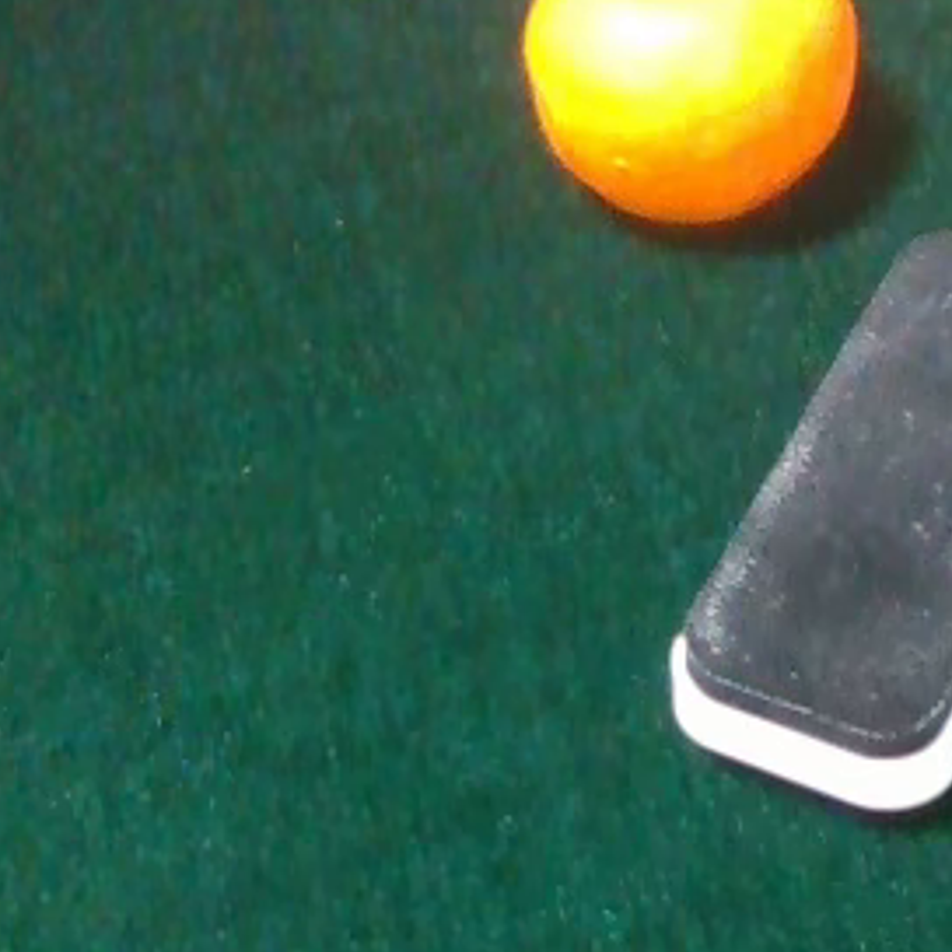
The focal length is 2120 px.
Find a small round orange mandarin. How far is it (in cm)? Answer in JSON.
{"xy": [691, 68], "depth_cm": 46.7}
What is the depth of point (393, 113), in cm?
53.9
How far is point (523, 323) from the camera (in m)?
0.496
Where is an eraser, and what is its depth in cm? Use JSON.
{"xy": [876, 596], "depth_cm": 40.9}
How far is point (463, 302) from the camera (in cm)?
50.1
